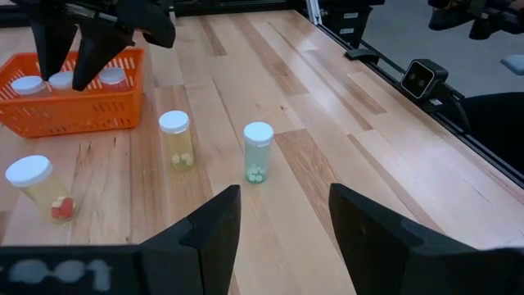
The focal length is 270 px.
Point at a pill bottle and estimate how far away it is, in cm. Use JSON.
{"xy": [29, 175], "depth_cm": 19.0}
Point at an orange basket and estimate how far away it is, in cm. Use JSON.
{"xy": [102, 109], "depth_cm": 29.0}
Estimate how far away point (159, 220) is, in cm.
23.8
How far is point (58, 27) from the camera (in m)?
0.277
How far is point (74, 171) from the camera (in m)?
0.271
